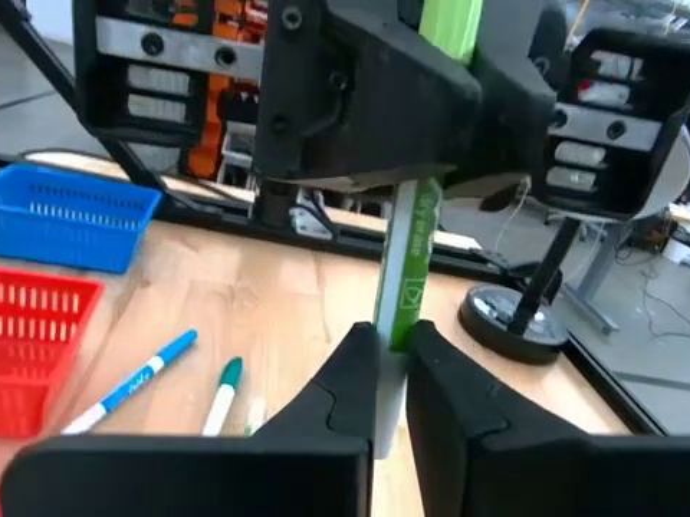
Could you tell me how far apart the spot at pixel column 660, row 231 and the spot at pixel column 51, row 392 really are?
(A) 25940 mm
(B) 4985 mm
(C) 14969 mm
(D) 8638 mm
B
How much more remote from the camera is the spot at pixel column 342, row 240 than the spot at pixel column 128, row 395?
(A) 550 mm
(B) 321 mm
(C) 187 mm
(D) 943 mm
B
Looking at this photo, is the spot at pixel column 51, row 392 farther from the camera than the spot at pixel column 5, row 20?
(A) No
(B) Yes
A
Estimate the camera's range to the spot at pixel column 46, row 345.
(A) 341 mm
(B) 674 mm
A
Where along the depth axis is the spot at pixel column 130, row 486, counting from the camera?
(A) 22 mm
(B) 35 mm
B
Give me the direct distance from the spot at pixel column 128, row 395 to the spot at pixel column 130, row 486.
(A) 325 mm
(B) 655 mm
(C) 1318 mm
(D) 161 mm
A
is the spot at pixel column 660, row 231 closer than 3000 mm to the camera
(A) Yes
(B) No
B
